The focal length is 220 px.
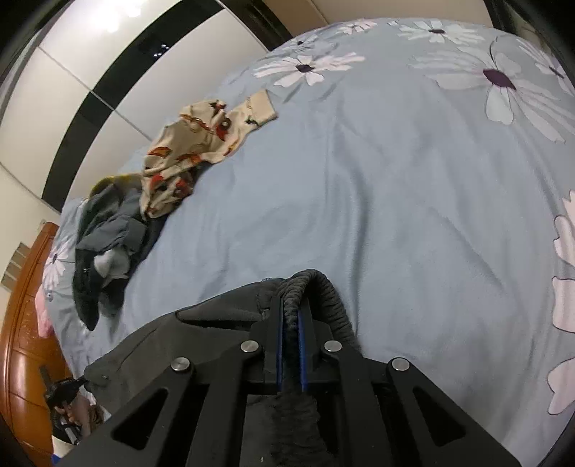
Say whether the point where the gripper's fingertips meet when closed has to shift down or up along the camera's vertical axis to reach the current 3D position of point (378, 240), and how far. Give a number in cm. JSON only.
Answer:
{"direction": "up", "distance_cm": 4.1}

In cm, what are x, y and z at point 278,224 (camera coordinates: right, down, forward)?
(-0.7, -1.9, 19.7)

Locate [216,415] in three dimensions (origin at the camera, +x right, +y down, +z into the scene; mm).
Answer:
(-19, 46, 46)

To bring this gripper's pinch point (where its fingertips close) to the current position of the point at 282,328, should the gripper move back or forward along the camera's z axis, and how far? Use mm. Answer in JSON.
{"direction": "back", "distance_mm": 37}

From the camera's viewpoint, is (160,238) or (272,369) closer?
(272,369)

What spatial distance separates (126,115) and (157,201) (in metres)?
1.36

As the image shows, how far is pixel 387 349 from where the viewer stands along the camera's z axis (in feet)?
0.36

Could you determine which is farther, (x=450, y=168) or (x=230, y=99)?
(x=230, y=99)

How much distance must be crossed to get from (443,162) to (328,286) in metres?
0.13

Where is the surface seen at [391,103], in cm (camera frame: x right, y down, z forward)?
(11.1, -15.1, 17.8)

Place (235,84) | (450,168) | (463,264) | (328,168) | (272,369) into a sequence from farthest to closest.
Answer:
(235,84) > (328,168) > (450,168) > (463,264) > (272,369)

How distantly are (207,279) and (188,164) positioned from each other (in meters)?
0.22

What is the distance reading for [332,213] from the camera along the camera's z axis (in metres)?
0.17

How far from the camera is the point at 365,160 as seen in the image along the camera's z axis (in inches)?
6.74

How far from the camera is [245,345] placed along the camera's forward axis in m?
0.08

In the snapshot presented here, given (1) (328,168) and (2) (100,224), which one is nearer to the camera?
(1) (328,168)

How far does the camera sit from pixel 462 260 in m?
0.10

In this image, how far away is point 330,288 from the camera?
0.442 feet

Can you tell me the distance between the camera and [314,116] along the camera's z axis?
0.24 metres

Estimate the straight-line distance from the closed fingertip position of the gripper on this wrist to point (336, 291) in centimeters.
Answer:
3.4

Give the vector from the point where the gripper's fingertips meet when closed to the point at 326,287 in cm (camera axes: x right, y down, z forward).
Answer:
(2.4, -1.1, 0.5)

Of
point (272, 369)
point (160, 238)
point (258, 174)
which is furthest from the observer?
point (160, 238)

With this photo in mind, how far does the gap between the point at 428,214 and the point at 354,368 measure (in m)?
0.11

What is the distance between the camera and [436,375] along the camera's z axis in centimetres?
8.5

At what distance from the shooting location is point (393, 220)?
0.14 meters

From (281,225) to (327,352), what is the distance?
135mm

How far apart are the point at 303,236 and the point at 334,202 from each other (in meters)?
0.04
